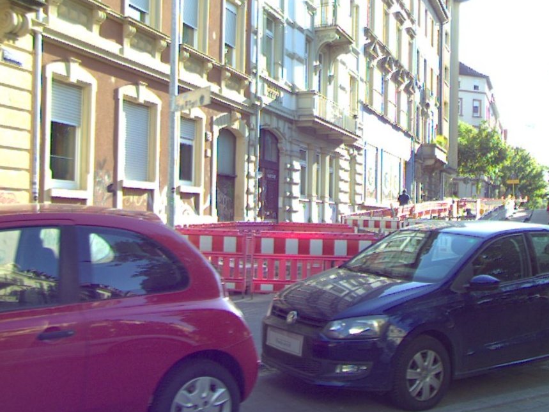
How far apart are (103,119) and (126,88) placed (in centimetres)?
100

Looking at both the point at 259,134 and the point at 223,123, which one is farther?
the point at 259,134

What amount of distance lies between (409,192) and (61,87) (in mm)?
32586

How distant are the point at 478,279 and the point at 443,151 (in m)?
52.2

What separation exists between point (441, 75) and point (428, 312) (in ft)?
175

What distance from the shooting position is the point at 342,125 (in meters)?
25.1

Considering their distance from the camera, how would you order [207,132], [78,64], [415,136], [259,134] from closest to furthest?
[78,64] → [207,132] → [259,134] → [415,136]

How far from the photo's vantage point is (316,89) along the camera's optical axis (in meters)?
25.3

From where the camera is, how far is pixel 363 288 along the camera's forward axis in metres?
5.21

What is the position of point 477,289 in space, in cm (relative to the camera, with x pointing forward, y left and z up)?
(529, -169, -67)

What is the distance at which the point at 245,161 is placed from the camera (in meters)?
18.9

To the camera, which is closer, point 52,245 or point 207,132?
point 52,245

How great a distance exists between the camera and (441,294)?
17.3 ft

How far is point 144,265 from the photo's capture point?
4348mm

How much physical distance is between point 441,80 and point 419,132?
34.9 feet

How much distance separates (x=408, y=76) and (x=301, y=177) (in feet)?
64.8

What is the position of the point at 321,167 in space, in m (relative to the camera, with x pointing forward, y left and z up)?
(25.29, -1.86, 1.46)

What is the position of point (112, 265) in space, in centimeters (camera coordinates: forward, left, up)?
(489, 126, -44)

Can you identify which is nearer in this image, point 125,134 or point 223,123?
point 125,134

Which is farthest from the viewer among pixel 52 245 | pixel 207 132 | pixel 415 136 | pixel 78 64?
pixel 415 136

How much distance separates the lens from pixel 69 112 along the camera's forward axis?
12.0 m

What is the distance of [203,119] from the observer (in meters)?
16.5

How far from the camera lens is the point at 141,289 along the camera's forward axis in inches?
153
